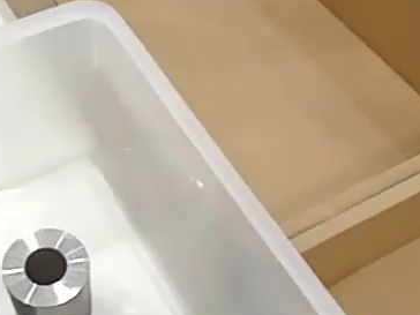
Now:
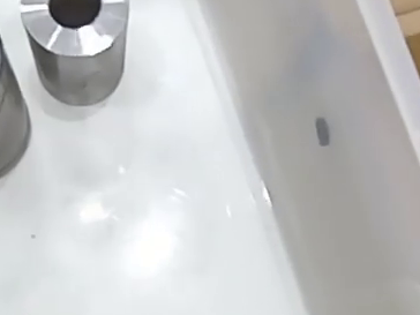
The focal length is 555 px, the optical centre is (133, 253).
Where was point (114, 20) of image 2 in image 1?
[79, 273]
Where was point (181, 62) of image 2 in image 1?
[138, 295]
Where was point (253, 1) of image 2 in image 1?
[186, 240]
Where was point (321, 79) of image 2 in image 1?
[250, 291]
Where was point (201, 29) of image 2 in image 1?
[150, 266]
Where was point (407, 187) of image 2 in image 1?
out of view
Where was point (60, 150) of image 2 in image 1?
out of view
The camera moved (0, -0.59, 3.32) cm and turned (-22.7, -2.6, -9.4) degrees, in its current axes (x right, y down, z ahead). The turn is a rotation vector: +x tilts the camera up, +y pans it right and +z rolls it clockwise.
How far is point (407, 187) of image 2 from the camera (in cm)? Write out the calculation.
In image 1: out of view, so can't triangulate
Depth by eye ~ 15.1 cm
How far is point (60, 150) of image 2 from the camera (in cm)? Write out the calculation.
In image 1: out of view, so can't triangulate
Depth by eye ~ 23.9 cm
